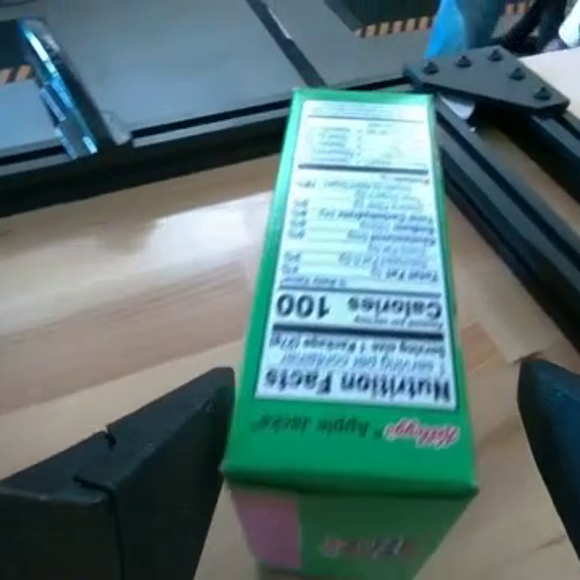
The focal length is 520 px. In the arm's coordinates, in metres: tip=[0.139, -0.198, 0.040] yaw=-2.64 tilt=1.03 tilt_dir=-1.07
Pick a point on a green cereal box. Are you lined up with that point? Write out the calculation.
Green cereal box: pixel (358, 347)
Spot straight below the gripper: (381, 380)
Offset right in the picture: about -0.005 m
Offset up in the picture: about -0.001 m
Picture right, in the arm's axes = (cos(yaw), sin(yaw)) = (cos(-2.64), sin(-2.64)) = (-0.877, -0.481)
Picture up, in the arm's axes = (-sin(yaw), cos(yaw)) = (0.481, -0.877)
Move = offset right * picture right + offset up * picture up = -0.005 * (-0.877, -0.481) + (-0.001) * (0.481, -0.877) = (0.004, 0.003) m
Goal = tip + move = (0.139, -0.198) + (0.004, 0.003) = (0.143, -0.195) m
Distance to move = sqrt(0.004^2 + 0.003^2) = 0.005 m
Lined up (within 0.02 m)? 0.005 < 0.02, so yes
